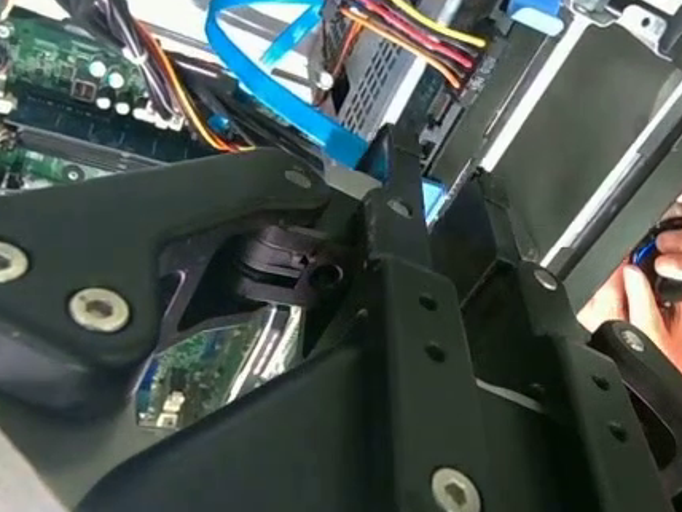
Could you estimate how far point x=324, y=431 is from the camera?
2.9in.
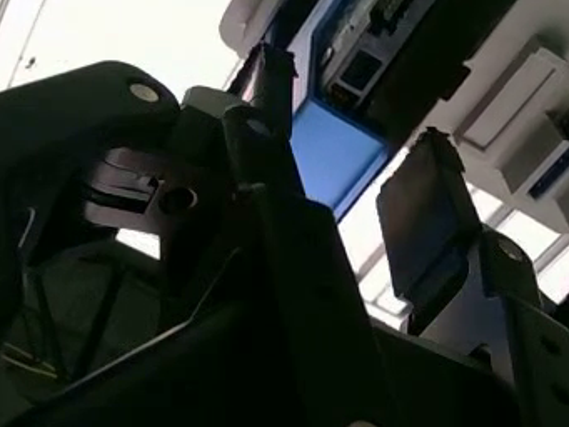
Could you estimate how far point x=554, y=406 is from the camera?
3.3in.
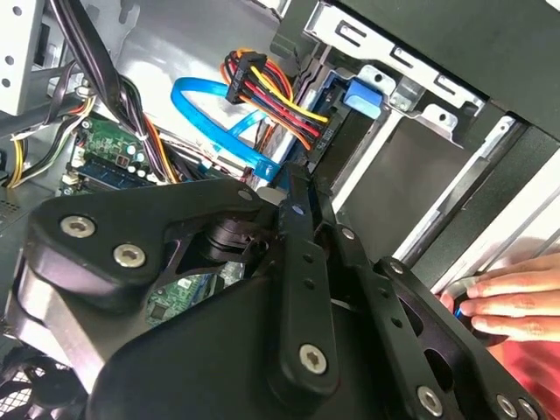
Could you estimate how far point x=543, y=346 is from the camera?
19.6in.
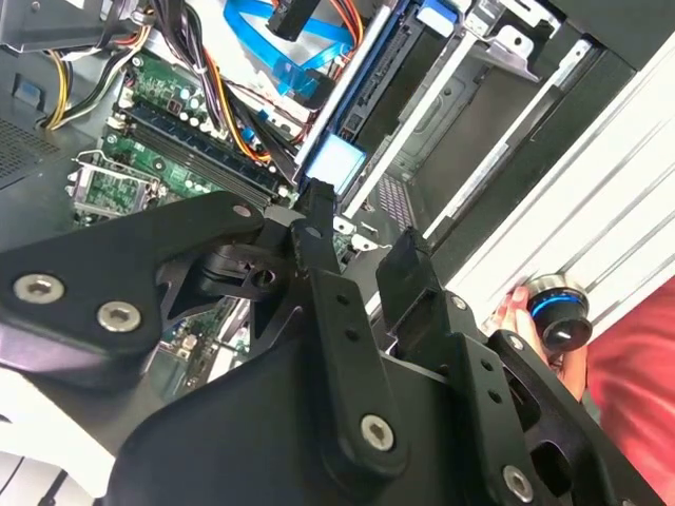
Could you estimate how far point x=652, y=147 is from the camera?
14.2in.
